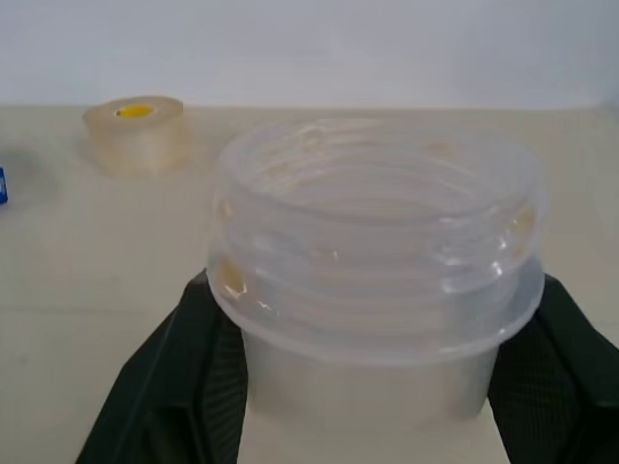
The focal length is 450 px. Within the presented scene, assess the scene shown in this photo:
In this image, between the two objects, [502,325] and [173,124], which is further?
[173,124]

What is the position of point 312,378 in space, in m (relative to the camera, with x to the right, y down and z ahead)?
(0.000, 0.022, 0.067)

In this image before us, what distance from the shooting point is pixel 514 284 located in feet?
0.232

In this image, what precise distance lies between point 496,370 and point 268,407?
4.0cm

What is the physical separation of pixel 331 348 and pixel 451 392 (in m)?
0.023

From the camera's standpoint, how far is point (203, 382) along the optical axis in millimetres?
60

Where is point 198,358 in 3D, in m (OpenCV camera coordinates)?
(-0.015, 0.017, 0.062)

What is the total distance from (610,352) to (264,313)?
0.050 meters

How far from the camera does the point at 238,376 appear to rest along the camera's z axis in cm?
7.1

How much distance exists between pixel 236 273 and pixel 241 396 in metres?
0.020

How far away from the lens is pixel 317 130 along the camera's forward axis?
9.9 cm

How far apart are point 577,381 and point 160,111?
1.525 ft

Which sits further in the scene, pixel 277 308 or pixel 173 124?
pixel 173 124

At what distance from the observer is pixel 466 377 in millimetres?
70

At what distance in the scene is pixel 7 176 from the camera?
0.429m

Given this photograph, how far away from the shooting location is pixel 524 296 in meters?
0.070

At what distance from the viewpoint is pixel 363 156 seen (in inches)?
3.82

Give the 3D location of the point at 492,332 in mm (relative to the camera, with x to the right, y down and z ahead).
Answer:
(28, 15, 67)

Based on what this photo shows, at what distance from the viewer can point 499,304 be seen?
6.9 centimetres

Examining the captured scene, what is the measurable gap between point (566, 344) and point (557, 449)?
0.049 feet
